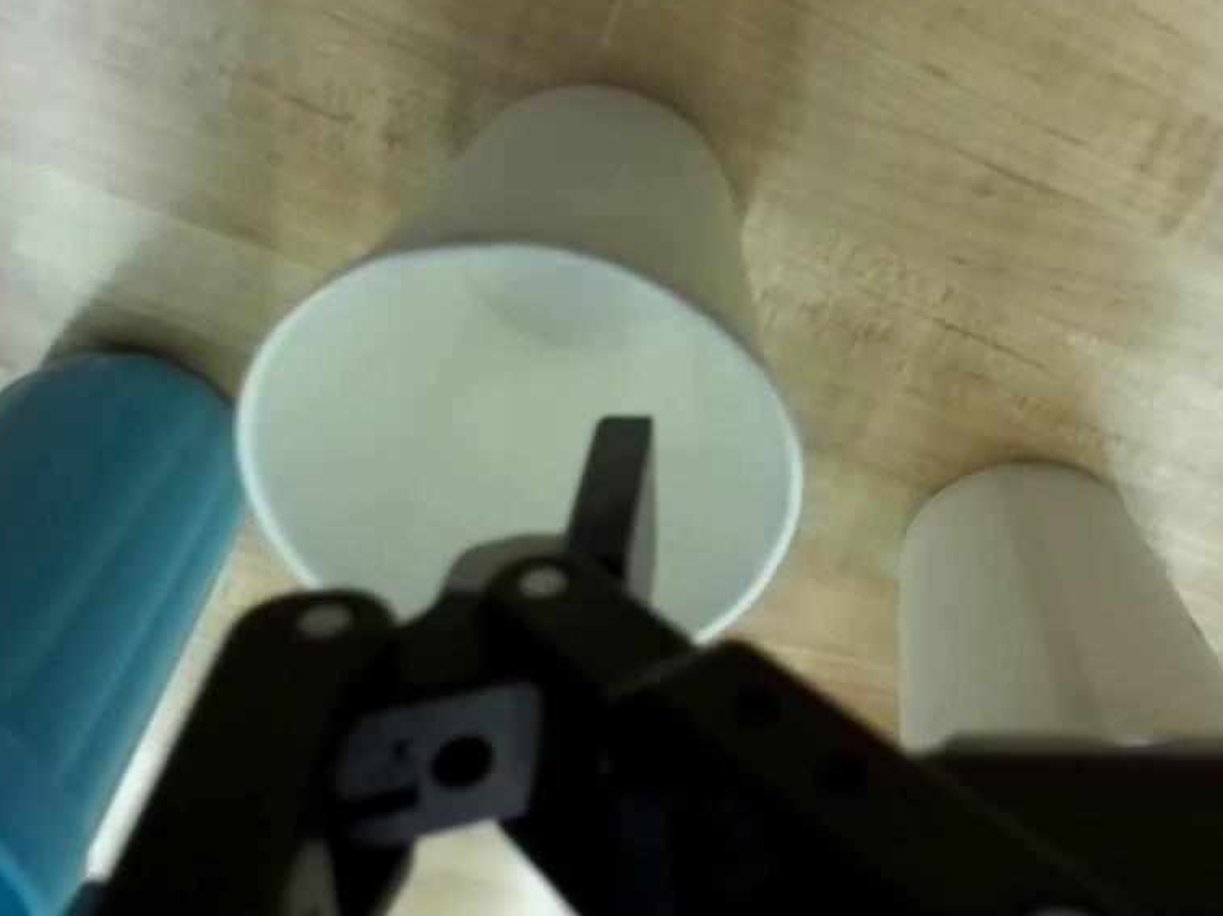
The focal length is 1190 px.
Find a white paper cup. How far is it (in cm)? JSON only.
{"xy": [544, 310], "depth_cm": 25.4}
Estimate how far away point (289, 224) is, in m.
0.24
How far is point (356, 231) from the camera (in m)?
0.25
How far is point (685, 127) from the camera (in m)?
0.23
